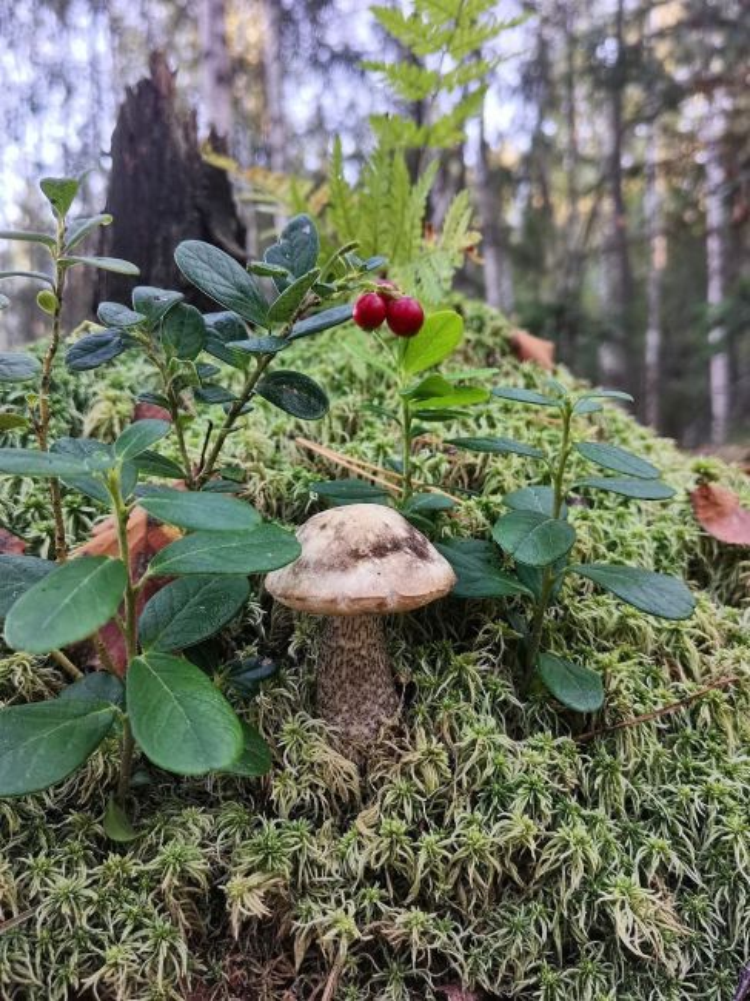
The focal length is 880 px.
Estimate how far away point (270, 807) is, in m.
0.189
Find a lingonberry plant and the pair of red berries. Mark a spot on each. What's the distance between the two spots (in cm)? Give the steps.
Lingonberry plant: pixel (556, 538), depth ≈ 18.7 cm
Pair of red berries: pixel (390, 313), depth ≈ 19.8 cm
Difference across the image ≈ 6.1 cm
Depth difference = 19.8 - 18.7 = 1.1 cm
Distance = sqrt(difference across the image^2 + depth difference^2) = sqrt(6.1^2 + 1.1^2) = 6.2 cm
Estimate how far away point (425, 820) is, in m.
0.188
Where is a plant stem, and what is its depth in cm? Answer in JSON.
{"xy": [43, 399], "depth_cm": 18.4}
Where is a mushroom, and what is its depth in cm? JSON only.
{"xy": [358, 605], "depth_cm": 17.5}
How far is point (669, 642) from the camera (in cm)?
22.9
